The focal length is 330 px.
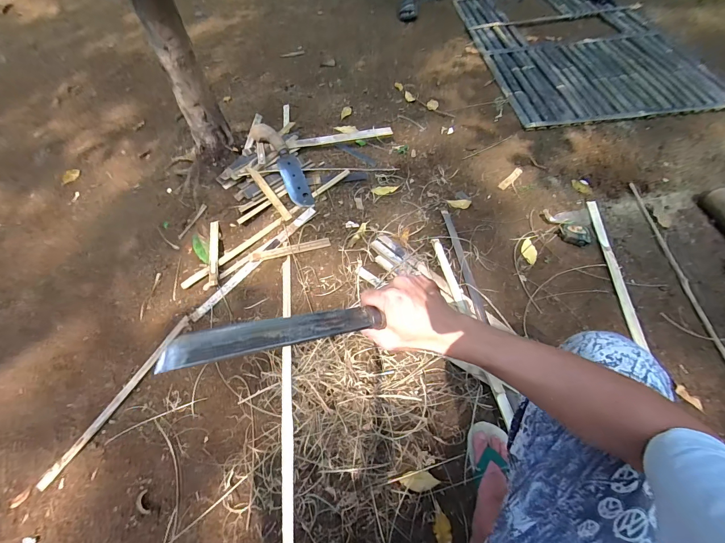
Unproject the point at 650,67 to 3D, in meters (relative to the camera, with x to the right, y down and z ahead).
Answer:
(1.433, -1.014, 1.654)

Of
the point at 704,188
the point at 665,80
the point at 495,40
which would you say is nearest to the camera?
the point at 704,188

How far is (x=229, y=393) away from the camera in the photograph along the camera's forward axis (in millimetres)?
846

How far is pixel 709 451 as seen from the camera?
27.0 cm

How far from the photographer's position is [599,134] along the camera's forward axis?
1.39m

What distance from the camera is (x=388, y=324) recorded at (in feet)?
1.28

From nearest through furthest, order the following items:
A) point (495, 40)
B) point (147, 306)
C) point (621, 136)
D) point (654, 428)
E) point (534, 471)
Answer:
point (654, 428)
point (534, 471)
point (147, 306)
point (621, 136)
point (495, 40)

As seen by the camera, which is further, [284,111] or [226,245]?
[284,111]

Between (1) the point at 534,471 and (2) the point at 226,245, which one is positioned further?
(2) the point at 226,245

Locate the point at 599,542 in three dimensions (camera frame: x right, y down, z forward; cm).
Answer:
(26.4, 30.1, 36.9)

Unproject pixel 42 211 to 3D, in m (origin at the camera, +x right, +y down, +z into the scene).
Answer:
(-1.316, -0.247, 1.368)

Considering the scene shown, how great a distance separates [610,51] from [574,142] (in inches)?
36.40

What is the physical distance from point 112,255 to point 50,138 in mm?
1201

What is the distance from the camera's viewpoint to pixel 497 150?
1339 mm

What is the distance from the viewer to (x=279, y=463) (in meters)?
0.73

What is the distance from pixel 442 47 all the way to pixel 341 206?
1.52 metres

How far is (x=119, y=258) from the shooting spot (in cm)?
112.7

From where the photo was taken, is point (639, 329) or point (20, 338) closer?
point (639, 329)

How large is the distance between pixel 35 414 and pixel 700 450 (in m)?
1.31

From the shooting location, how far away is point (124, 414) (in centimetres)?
84.7

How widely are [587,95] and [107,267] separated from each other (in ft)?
6.85

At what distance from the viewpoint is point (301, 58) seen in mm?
2012

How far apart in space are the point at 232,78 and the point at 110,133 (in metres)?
0.72
